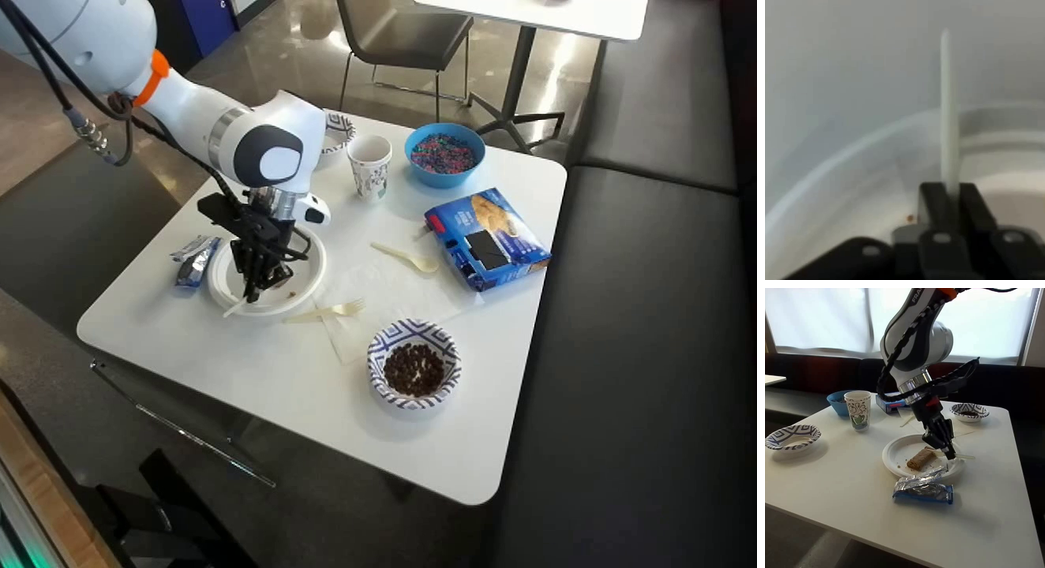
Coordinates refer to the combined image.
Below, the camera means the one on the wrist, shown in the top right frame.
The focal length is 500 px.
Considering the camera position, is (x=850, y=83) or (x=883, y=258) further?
(x=850, y=83)

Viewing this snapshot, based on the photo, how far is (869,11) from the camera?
202 millimetres

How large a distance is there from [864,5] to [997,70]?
0.191ft

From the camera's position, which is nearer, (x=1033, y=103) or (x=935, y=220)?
(x=935, y=220)

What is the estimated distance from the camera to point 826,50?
19.4 centimetres

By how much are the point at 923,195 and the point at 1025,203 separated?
1.93 inches

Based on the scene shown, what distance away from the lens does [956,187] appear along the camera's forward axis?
0.17 metres

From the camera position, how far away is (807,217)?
0.534 feet

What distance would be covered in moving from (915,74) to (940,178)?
1.71 inches

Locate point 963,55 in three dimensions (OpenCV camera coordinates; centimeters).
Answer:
(2.2, -3.3, 20.2)

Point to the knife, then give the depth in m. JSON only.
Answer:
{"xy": [949, 103], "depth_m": 0.175}

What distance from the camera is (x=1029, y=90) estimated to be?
20.2cm

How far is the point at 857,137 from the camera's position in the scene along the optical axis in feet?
0.61

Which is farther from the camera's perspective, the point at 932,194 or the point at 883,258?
the point at 932,194

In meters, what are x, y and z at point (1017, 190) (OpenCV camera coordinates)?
(0.041, 0.019, 0.190)

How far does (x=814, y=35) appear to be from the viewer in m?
0.20

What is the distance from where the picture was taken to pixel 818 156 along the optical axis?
182 mm

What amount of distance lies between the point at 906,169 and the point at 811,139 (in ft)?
0.12
